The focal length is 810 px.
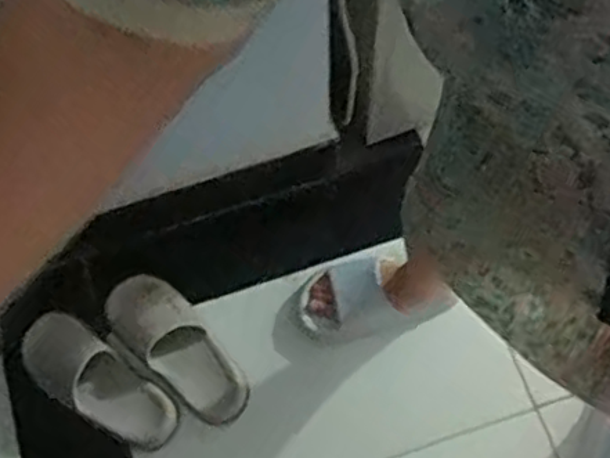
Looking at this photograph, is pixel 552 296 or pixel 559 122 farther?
pixel 552 296

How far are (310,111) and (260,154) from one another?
10.8cm

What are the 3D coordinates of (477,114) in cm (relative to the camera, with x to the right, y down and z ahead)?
(8.9, -5.9, 42.0)

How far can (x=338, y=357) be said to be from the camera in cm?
129.4

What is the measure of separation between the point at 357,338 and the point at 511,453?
0.944 ft

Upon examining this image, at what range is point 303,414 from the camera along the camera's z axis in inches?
50.01

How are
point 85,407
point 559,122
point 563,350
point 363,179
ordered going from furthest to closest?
point 363,179
point 85,407
point 563,350
point 559,122

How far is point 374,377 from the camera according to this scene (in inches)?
50.78

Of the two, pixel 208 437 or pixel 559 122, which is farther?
pixel 208 437

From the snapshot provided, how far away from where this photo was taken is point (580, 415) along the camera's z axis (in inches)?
48.39

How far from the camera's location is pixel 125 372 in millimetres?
1242

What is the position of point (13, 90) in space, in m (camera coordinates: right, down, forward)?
(-0.130, -0.062, 0.361)

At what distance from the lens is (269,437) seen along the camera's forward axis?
125.6cm

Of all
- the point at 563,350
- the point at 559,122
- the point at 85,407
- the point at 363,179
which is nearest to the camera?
the point at 559,122

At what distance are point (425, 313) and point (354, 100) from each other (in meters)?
0.35

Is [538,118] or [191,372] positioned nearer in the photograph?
[538,118]

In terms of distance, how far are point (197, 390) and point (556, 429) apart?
54.9cm

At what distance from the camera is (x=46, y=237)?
0.39 meters

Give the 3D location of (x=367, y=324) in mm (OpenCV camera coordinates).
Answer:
(99, 152, 1300)

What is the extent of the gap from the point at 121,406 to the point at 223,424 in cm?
15.8

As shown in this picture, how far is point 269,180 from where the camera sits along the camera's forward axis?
1309 mm

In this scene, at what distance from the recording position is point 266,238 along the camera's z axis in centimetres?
133.2

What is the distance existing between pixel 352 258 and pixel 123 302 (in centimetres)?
36.8
